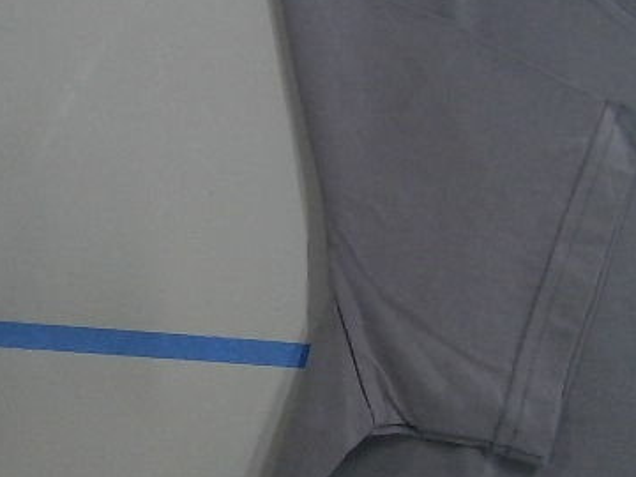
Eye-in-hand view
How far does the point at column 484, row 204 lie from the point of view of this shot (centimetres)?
Maybe 35.7 cm.
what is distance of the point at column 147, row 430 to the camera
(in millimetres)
Looks like 308 mm.
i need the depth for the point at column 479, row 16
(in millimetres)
I'd say 389 mm.
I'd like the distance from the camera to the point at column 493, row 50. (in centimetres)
38.3 cm from the camera.
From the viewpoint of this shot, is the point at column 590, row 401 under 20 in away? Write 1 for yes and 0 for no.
1
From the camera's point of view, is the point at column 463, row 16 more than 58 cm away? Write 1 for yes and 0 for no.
0
